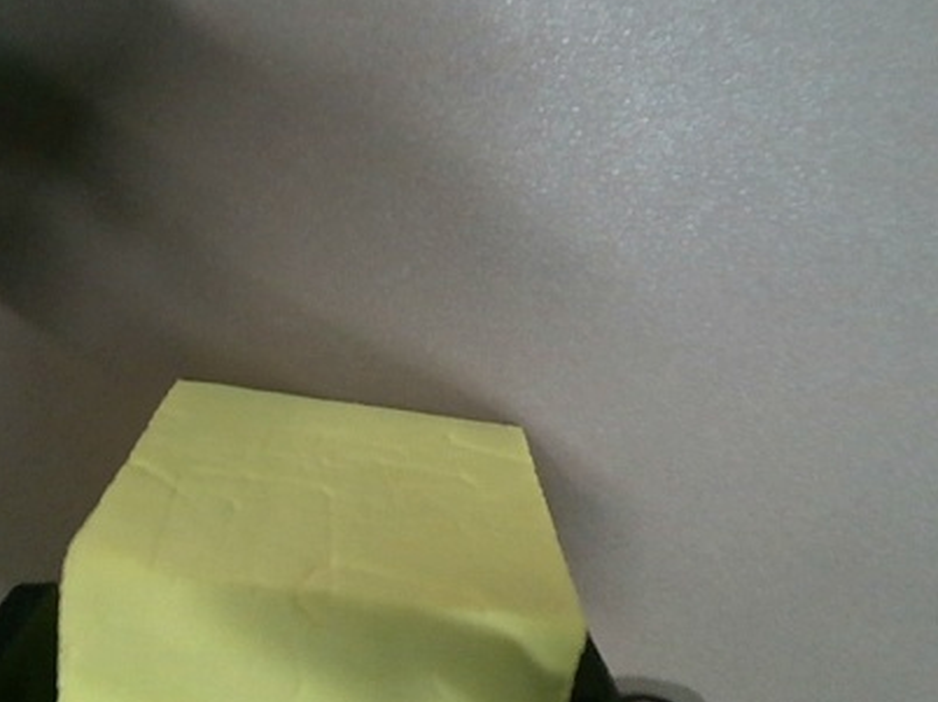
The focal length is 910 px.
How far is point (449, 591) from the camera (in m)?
0.105
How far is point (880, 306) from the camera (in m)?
0.152
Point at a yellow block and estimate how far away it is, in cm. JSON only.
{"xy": [323, 621], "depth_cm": 10.1}
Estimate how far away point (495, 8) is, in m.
0.142
